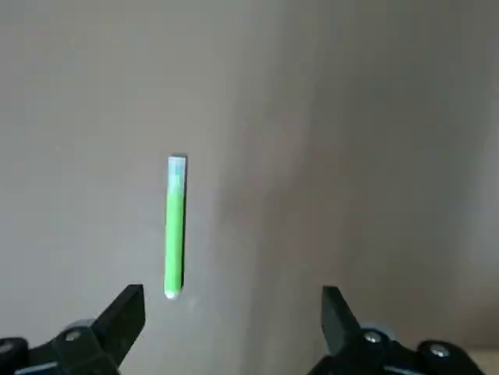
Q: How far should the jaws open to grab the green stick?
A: I'd estimate 1.8cm.
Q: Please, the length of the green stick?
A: It measures roughly 13.6cm.
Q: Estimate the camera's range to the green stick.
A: It's 28.2cm away.
